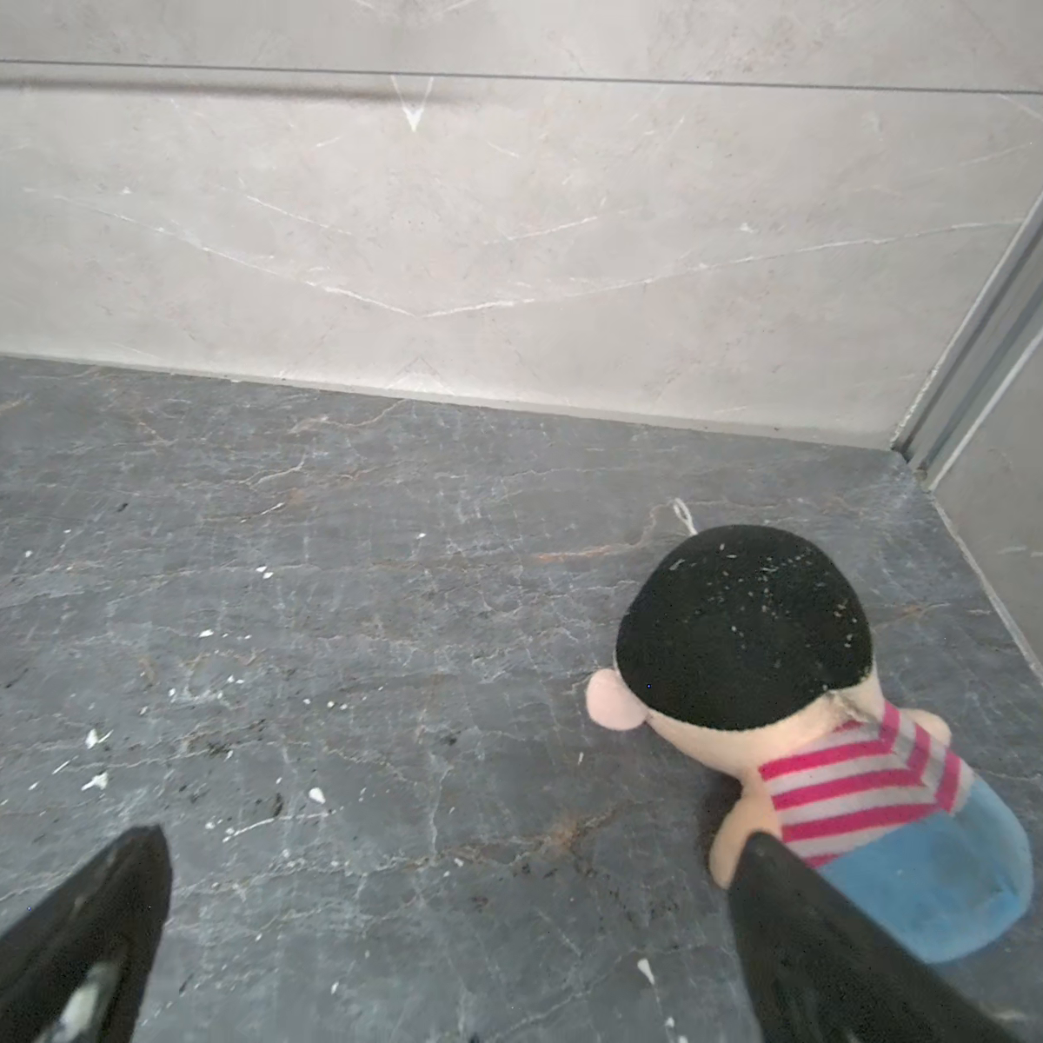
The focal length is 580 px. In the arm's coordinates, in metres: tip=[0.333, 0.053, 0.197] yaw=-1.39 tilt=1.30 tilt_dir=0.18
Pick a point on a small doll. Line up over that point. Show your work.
Small doll: at (742, 657)
Spot straight below the gripper: below the image
Offset right in the image ≈ 0.126 m
Offset up in the image ≈ 0.108 m
Image right, in the arm's axes = (cos(yaw), sin(yaw)) = (cos(-1.39), sin(-1.39)) = (0.180, -0.984)
Image up, in the arm's axes = (-sin(yaw), cos(yaw)) = (0.984, 0.180)
Move = offset right · image right + offset up · image up = 0.126 · (0.180, -0.984) + 0.108 · (0.984, 0.180) = (0.129, -0.105) m
Goal = tip + move = (0.333, 0.053) + (0.129, -0.105) = (0.462, -0.052) m
Distance to move = √(0.129² + (-0.105)²) = 0.166 m
Already lined up (within 0.02 m)? 0.166 ≥ 0.02, so no
